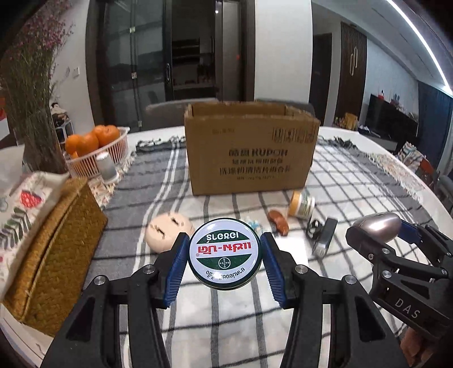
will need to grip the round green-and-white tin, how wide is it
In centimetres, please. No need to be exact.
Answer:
5
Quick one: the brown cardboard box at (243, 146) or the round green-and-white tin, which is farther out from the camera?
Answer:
brown cardboard box
